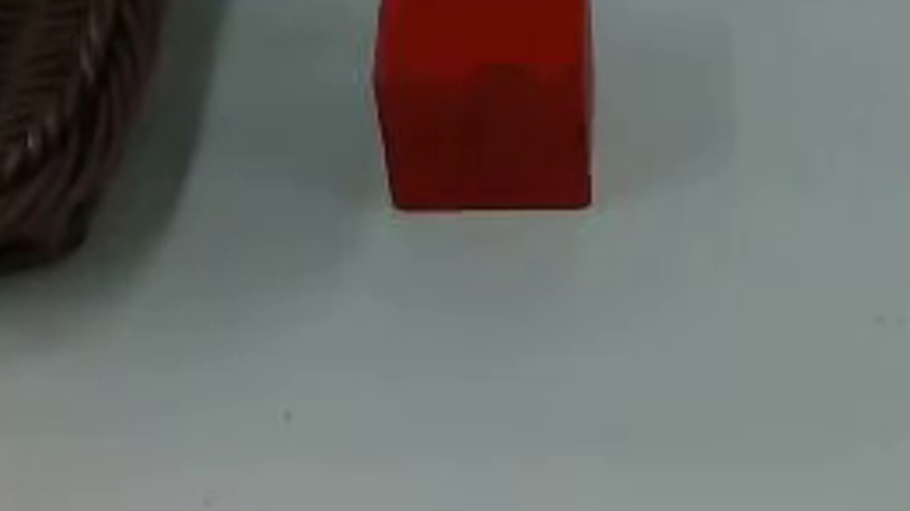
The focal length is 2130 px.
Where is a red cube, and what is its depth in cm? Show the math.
Position in the image: (481, 71)
Edges: (372, 70), (593, 70)
Span in pixels = 593 − 372 = 221 px
Physical span ≈ 5.0 cm
Depth = focal length × physical span ÷ span in pixels = 2130 × 5.0 ÷ 221 = 48.2 cm
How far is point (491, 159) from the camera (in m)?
0.505
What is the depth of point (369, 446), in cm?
47.6
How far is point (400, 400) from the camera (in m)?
0.484
